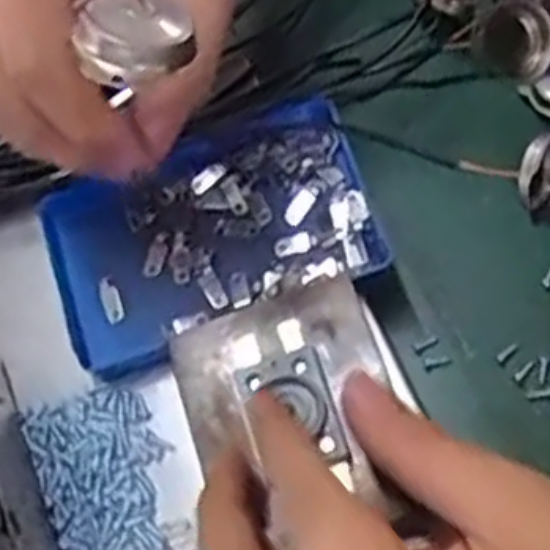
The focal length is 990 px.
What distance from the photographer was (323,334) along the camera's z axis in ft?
1.032

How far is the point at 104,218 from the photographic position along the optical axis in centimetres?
36.1

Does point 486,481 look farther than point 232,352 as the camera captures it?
No

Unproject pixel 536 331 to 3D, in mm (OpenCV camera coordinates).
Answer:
(93, 20, 354)

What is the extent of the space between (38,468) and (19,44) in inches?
5.99

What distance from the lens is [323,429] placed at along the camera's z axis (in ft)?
0.966

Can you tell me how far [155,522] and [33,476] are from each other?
46 millimetres

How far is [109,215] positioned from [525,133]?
16.3cm

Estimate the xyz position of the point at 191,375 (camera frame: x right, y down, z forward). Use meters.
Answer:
(-0.027, 0.033, 0.318)

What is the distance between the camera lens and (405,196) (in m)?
0.377

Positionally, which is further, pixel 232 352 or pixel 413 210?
pixel 413 210

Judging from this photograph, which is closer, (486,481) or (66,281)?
(486,481)

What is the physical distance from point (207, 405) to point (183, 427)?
0.107 feet

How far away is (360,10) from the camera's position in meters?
0.418

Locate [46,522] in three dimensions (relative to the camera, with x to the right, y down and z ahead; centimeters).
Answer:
(-7.7, 8.3, 32.9)

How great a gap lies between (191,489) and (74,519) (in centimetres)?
4.0

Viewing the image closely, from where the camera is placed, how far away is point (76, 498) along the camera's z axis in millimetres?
332

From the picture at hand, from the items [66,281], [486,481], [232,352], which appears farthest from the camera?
[66,281]

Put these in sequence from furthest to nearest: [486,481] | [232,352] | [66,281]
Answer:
[66,281], [232,352], [486,481]

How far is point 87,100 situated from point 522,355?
17.9cm

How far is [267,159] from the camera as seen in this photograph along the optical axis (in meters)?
0.364

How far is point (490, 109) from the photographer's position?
38.7cm

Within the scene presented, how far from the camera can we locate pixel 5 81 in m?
0.262
